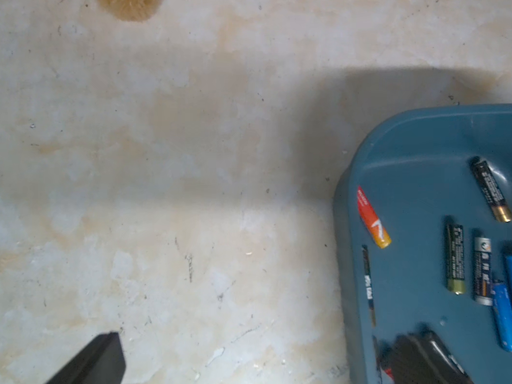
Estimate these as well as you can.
Forward distance along the tool axis, fingertips to the black copper-ended battery at (x=489, y=189)?
Answer:
Approx. 14.1cm
Do we move right or left to line up with the black copper-ended battery at (x=489, y=189)?
Answer:
Right
